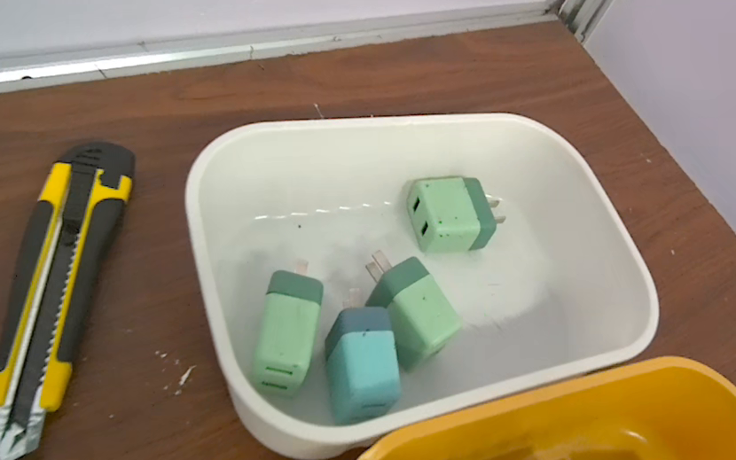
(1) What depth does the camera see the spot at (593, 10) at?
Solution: 61.0 centimetres.
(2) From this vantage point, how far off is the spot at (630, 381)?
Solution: 29.9 centimetres.
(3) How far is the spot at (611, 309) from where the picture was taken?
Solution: 34.9 centimetres.
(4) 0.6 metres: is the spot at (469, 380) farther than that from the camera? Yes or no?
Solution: No.
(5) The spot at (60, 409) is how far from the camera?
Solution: 28.3 centimetres.
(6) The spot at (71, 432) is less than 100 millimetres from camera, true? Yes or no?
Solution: No.
